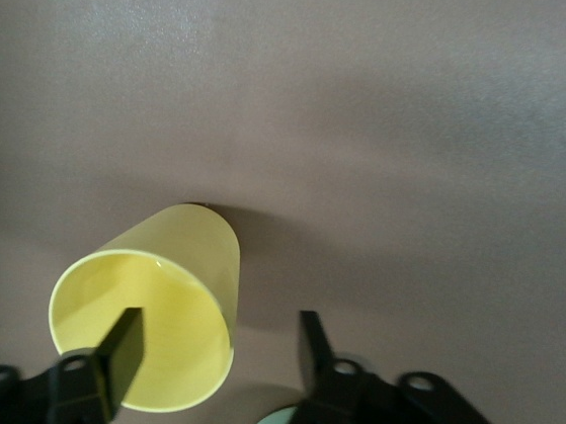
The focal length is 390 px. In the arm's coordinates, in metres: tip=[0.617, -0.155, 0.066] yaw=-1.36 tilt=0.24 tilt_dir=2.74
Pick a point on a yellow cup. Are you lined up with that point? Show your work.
Yellow cup: pixel (160, 295)
Spot straight below the gripper: (220, 341)
Gap right in the image: about -0.044 m
Gap up in the image: about -0.010 m (measured in the arm's xy plane; from this camera angle, the point appears above the landing spot)
Image right, in the arm's axes = (cos(yaw), sin(yaw)) = (cos(-1.36), sin(-1.36)) = (0.209, -0.978)
Image up, in the arm's axes = (-sin(yaw), cos(yaw)) = (0.978, 0.209)
Move = gap right * image right + gap up * image up = -0.044 * (0.209, -0.978) + (-0.010) * (0.978, 0.209) = (-0.019, 0.041) m
Goal = tip + move = (0.617, -0.155) + (-0.019, 0.041) = (0.598, -0.114) m
Distance to move = sqrt((-0.019)^2 + 0.041^2) = 0.045 m
Lined up (within 0.02 m)? 0.045 >= 0.02, so no
